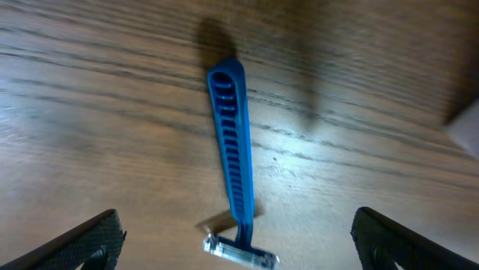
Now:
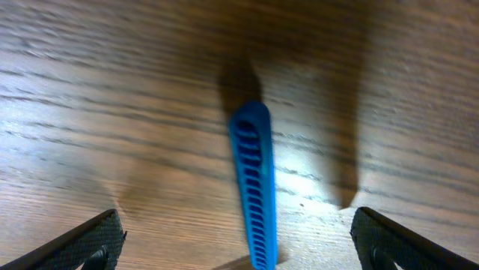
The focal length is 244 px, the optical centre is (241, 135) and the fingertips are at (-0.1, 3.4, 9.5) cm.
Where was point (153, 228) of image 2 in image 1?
[141, 185]
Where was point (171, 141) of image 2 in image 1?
[157, 98]
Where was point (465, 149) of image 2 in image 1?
[410, 105]
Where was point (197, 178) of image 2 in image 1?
[181, 135]
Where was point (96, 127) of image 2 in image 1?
[86, 84]
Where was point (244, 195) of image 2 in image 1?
[222, 146]
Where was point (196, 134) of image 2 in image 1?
[179, 91]
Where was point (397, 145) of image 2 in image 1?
[355, 102]
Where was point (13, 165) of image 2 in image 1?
[4, 123]
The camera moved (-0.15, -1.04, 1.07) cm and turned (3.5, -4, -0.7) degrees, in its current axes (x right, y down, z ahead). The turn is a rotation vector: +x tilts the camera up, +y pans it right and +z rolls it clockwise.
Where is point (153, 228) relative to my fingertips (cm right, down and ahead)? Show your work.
Same point in image 1: (141, 185)
Lens distortion: small
Without the rotation = (141, 185) rotated by (-3.5, 4, 0.7) degrees = (158, 198)
Shift in y = 198 - 228 = -30 px
Pixels from centre = 198 - 135 = 63 px
Depth = (focal length * move down - pixels from centre * move ahead) / shift = (244 * (-1.04) - 63 * 1.07) / (-30) = (-253.76 - 67.41) / (-30) = -321.17 / (-30) = 10.7 cm
Right of the camera = (x - centre x) * depth / focal length = (153 - 241) * 10.7 / 244 = -3.9 cm
Down from the camera = (y - centre y) * depth / focal length = (228 - 135) * 10.7 / 244 = 4.1 cm
Offset = (right, down, depth) - fingertips = (-3.9, 4.1, 10.7) - (-0.1, 3.4, 9.5) = (-3.8, 0.7, 1.2) cm
Between the fingers? maybe
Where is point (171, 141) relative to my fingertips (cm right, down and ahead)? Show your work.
Same point in image 1: (157, 98)
Lens distortion: small
Without the rotation = (157, 98) rotated by (-3.5, 4, 0.7) degrees = (177, 113)
Shift in y = 113 - 141 = -28 px
Pixels from centre = 113 - 135 = -22 px
Depth = (focal length * move down - pixels from centre * move ahead) / shift = (244 * (-1.04) - (-22) * 1.07) / (-28) = (-253.76 - (-23.54)) / (-28) = -230.22 / (-28) = 8.2 cm
Right of the camera = (x - centre x) * depth / focal length = (171 - 241) * 8.2 / 244 = -2.4 cm
Down from the camera = (y - centre y) * depth / focal length = (141 - 135) * 8.2 / 244 = 0.2 cm
Offset = (right, down, depth) - fingertips = (-2.4, 0.2, 8.2) - (-0.1, 3.4, 9.5) = (-2.3, -3.2, -1.3) cm
Between the fingers? no
